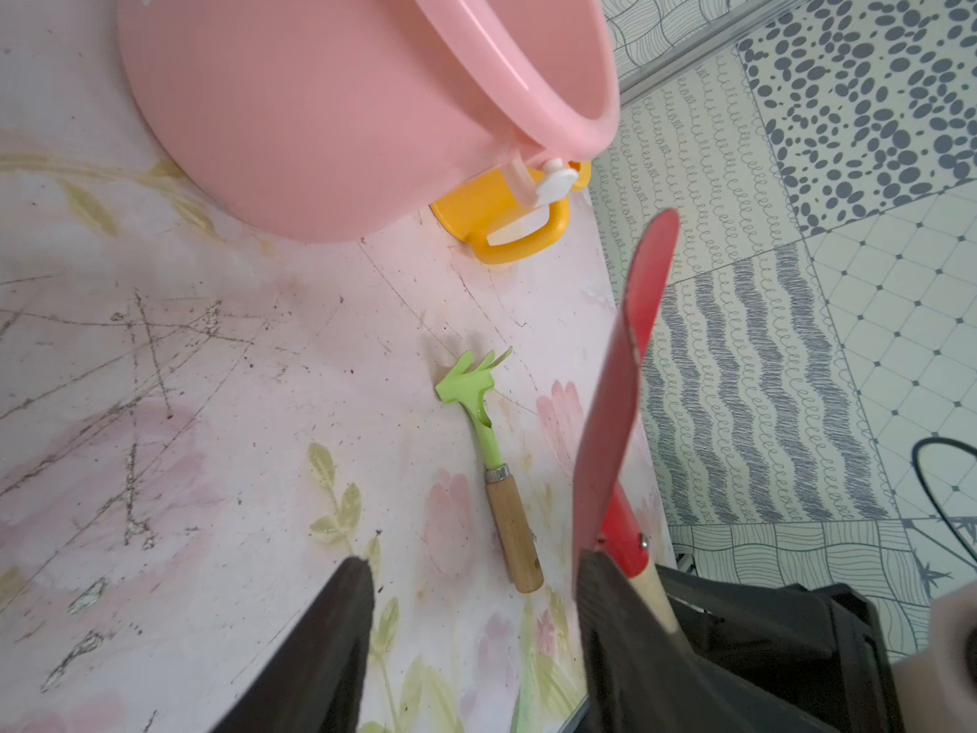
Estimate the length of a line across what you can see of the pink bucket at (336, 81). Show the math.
Physical size ~ 22.9 cm
Edge pixels: (134, 93), (618, 93)
Size in pixels = 618 - 134 = 484 px
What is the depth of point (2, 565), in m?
0.149
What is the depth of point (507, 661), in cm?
32.1
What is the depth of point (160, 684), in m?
0.173
